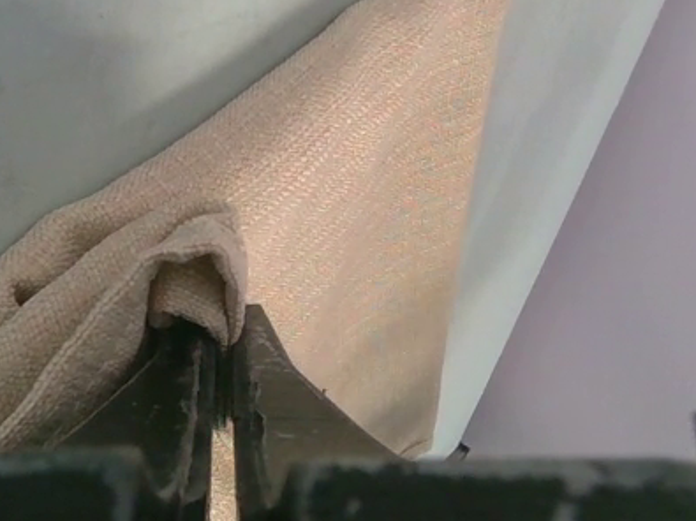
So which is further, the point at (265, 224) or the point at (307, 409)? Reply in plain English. I think the point at (265, 224).
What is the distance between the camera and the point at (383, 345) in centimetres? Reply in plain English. 27 cm from the camera.
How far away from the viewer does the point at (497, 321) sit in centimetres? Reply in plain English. Roughly 54 cm from the viewpoint.
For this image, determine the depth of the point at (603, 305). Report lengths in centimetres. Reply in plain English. The depth is 63 cm.
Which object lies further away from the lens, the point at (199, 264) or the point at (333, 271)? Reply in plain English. That's the point at (333, 271).
